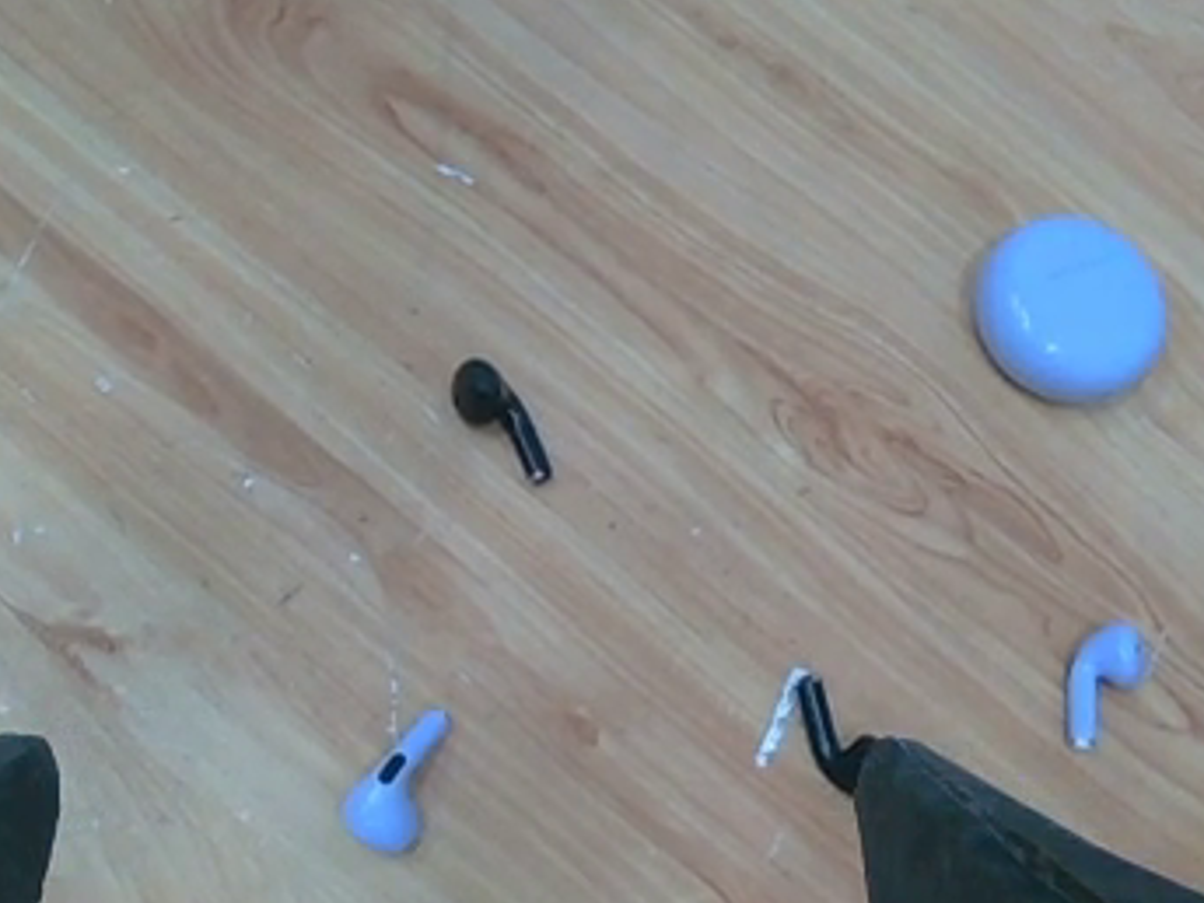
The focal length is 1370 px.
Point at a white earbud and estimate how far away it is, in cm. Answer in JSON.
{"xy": [1118, 656], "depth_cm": 32.6}
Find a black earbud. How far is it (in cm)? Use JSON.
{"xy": [477, 393], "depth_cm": 31.7}
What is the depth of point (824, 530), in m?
0.333
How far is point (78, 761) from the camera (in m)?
0.283
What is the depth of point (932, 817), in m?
0.127
